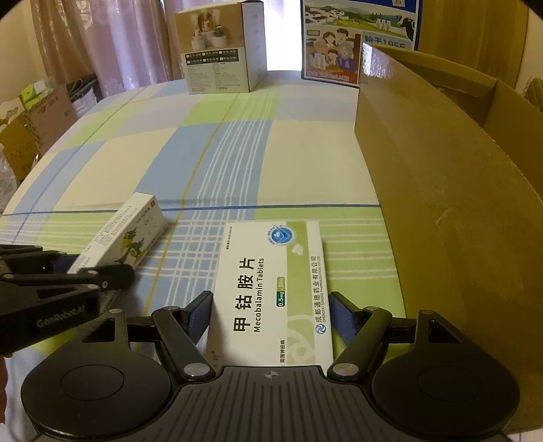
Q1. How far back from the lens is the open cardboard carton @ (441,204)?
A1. around 109 mm

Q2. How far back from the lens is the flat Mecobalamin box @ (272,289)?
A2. around 137 mm

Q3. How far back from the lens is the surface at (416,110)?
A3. around 124 mm

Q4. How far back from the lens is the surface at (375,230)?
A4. around 206 mm

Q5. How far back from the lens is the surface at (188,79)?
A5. around 409 mm

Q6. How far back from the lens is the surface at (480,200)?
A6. around 76 mm

